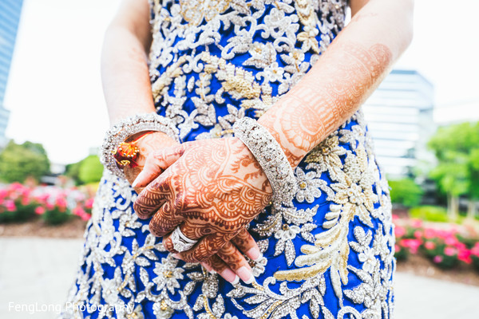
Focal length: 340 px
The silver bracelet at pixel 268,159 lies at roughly 252 mm from the camera.
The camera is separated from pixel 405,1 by 278 mm.
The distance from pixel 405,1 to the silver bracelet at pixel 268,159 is 176 mm.
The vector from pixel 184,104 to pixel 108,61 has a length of 85 mm.
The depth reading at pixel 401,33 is 276 mm.
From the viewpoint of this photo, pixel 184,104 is 283 mm away.
